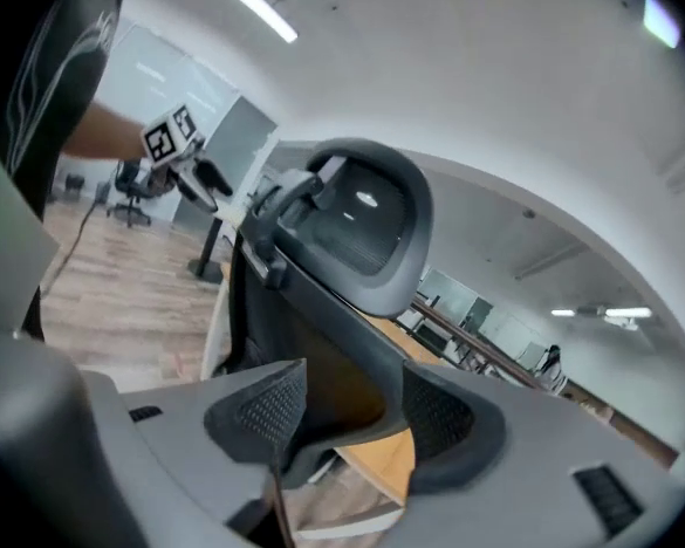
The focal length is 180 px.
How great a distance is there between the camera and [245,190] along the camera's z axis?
10.253 ft

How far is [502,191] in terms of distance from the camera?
1112mm

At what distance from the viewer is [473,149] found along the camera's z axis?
117.9 cm

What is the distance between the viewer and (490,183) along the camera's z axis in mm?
1151

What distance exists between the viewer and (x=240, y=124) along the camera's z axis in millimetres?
2336

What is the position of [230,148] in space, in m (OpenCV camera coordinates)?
(-2.030, -2.230, 2.485)

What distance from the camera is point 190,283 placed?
168.0 centimetres

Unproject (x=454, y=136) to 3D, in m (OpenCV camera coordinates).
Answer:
(1.091, -1.369, 1.289)

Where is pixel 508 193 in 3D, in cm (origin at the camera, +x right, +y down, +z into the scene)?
(141.8, -69.7, 108.1)

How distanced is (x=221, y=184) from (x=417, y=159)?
1888 mm

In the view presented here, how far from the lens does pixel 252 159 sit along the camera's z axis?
9.389ft

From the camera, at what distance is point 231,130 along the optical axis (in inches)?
90.71

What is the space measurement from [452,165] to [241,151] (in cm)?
341.3

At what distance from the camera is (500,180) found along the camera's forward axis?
1047mm
